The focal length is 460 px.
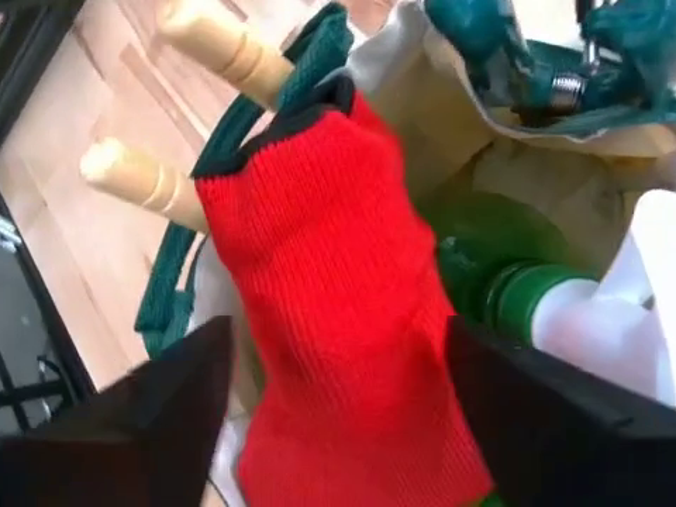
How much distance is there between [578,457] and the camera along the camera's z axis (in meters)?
0.066

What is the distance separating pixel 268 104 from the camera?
141 mm

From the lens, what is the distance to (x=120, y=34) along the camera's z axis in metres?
0.396

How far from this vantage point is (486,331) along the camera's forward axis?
9.6cm

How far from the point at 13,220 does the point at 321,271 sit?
1.642 ft

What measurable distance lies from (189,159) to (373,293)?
0.289 meters

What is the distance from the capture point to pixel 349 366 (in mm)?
108

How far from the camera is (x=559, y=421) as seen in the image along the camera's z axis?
0.070 metres

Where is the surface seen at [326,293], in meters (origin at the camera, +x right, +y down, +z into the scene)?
(-0.003, 0.010, 0.108)

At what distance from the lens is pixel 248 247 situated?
108mm

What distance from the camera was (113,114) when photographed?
0.396 metres

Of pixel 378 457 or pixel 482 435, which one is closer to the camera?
pixel 482 435

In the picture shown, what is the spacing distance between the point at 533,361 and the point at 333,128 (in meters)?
0.064

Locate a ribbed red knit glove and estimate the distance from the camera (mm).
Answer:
(337, 282), 108 mm

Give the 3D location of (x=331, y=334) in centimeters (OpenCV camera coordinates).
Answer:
(-0.2, 1.9, 10.7)

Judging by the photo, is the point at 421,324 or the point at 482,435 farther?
the point at 421,324

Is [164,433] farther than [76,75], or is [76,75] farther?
[76,75]

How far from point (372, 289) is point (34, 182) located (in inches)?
18.67
